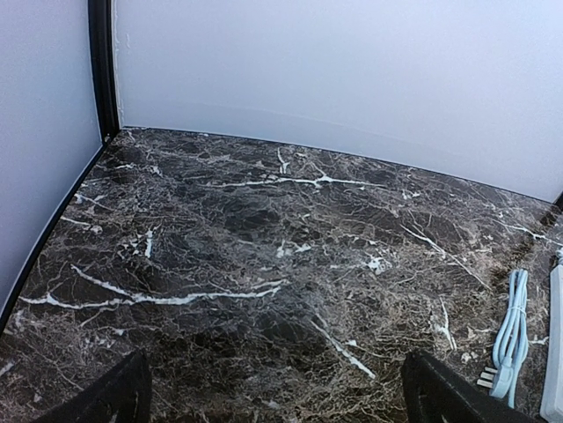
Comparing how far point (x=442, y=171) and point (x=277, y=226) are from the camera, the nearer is point (x=277, y=226).
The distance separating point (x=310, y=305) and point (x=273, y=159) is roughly 252 mm.
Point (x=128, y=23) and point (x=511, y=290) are 701 mm apart.
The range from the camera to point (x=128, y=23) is 386 mm.
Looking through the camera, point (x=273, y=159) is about 471 mm away.
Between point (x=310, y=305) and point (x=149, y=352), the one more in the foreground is point (x=149, y=352).
